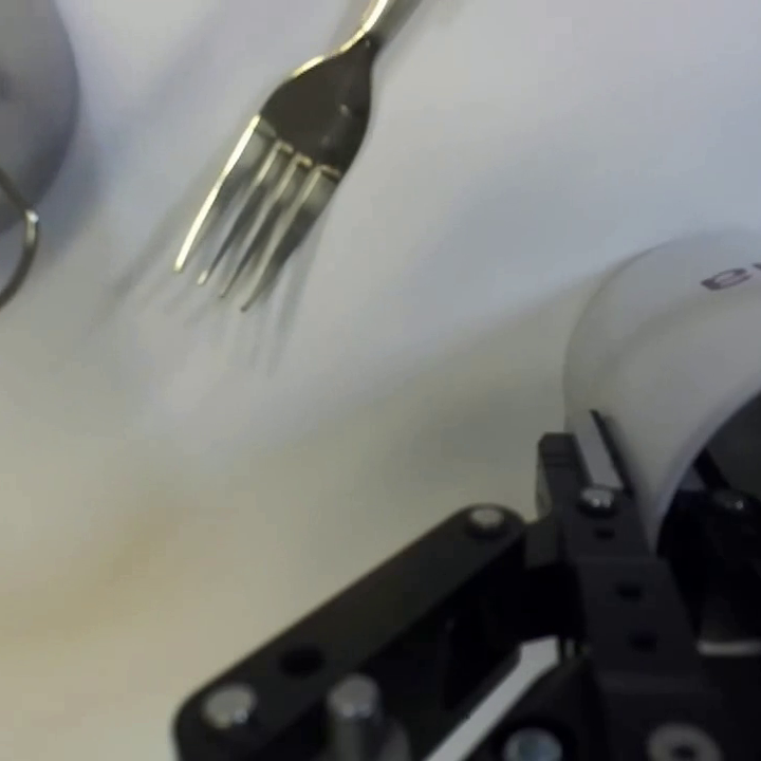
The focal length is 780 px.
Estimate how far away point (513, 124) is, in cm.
20.4
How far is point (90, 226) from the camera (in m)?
0.208
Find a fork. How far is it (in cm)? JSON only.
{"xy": [294, 154], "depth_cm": 20.2}
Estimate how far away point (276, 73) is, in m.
0.199
